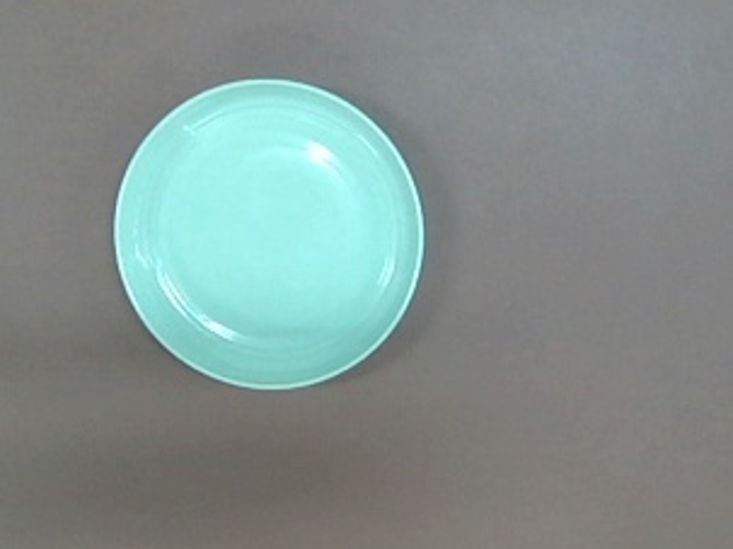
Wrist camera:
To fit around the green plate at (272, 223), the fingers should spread 197 mm.
